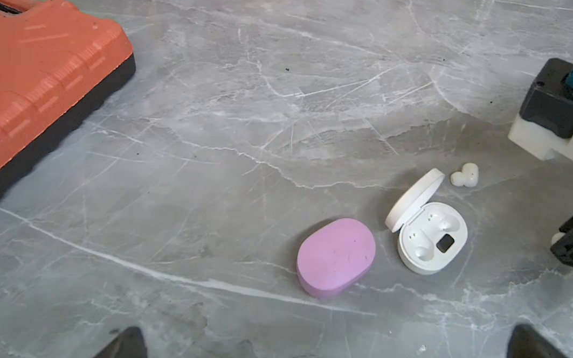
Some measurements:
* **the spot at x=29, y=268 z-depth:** 28.5 centimetres
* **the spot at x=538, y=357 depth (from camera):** 8.0 centimetres
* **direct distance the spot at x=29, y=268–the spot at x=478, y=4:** 56.8 centimetres
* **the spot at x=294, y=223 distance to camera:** 29.8 centimetres
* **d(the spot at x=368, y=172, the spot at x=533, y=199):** 14.9 centimetres
